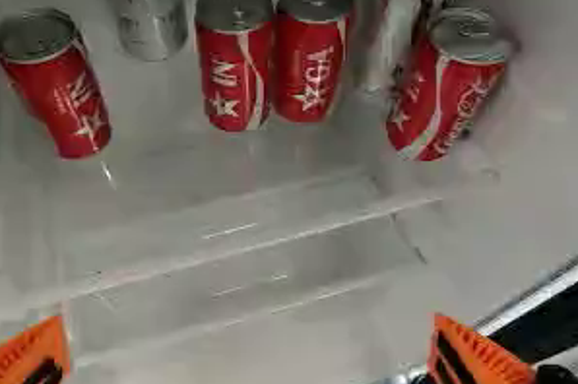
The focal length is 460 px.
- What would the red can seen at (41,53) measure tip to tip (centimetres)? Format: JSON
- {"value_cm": 10.7}
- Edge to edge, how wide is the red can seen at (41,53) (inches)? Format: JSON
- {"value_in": 1.9}
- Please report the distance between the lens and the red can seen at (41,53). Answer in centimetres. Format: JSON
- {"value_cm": 30.3}
